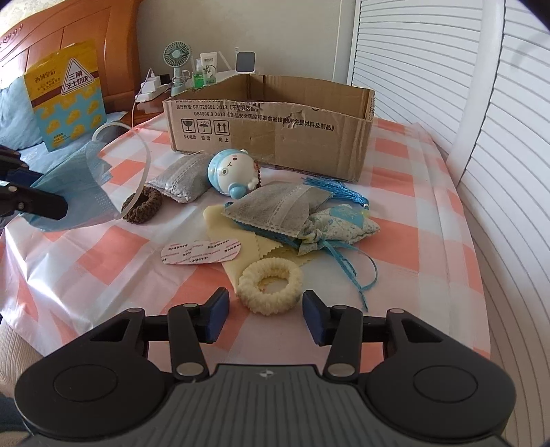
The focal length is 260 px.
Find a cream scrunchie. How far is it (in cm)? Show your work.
Pixel: (283, 300)
Edge pixels: (238, 284), (301, 288)
Span in the image = sqrt((301 - 238)**2 + (288 - 284)**2) = 63 px
Physical span ~ 4.1 cm
Distance = focal length * physical span / span in the image = 260 * 4.1 / 63 = 16.9 cm
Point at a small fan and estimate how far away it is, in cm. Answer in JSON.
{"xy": [176, 55], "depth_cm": 69.9}
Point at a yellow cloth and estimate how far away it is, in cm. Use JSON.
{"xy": [256, 247], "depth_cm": 19.1}
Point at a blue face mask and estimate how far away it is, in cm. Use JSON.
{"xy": [77, 179], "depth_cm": 13.6}
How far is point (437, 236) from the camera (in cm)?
21.3
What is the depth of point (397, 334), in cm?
7.0
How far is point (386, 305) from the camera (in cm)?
16.2
